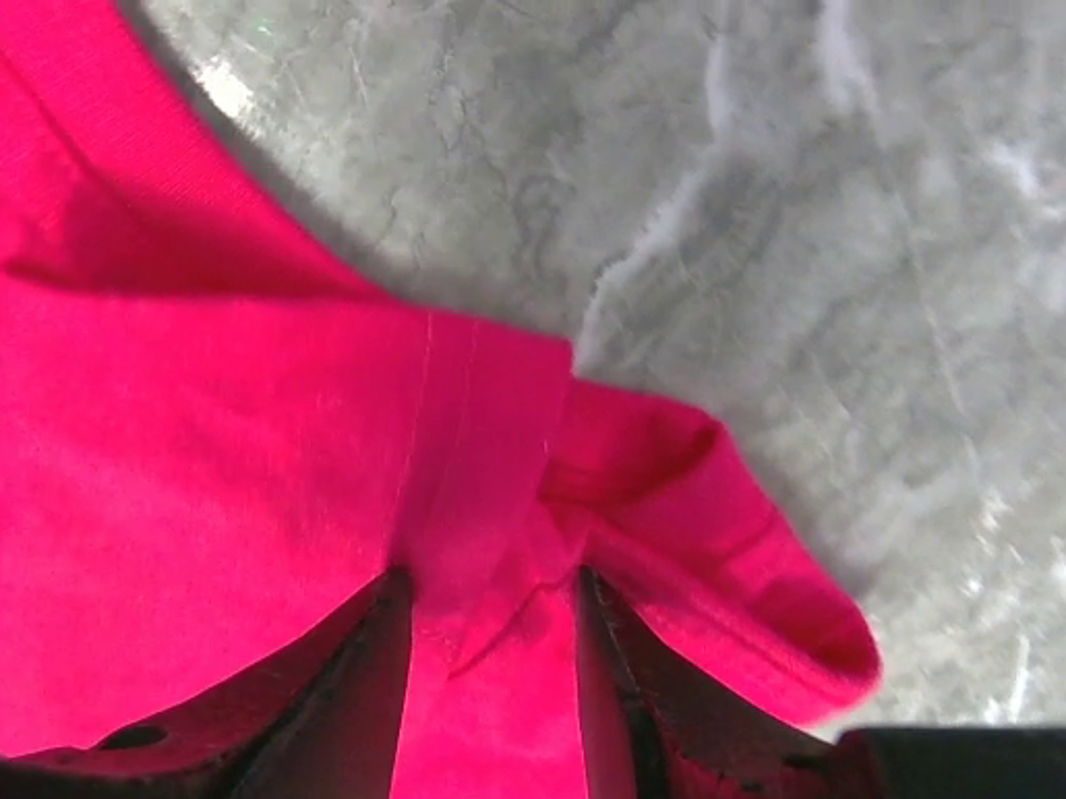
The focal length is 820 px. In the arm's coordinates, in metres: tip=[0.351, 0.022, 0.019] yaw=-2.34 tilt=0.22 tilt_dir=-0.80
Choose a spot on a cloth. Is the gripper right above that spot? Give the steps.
Cloth: at (141, 433)
Spot straight below the gripper: (490, 589)
Gap right in the image ≈ -0.054 m
Gap up in the image ≈ 0.036 m
Image right, in the arm's axes = (cos(yaw), sin(yaw)) = (cos(-2.34), sin(-2.34)) = (-0.696, -0.718)
Image up, in the arm's axes = (-sin(yaw), cos(yaw)) = (0.718, -0.696)
Move = gap right * image right + gap up * image up = -0.054 * (-0.696, -0.718) + 0.036 * (0.718, -0.696) = (0.063, 0.014) m
Target = tip + move = (0.351, 0.022) + (0.063, 0.014) = (0.414, 0.036) m
Length of the move = sqrt(0.063^2 + 0.014^2) = 0.065 m
Lined up (within 0.02 m)? 0.065 >= 0.02, so no
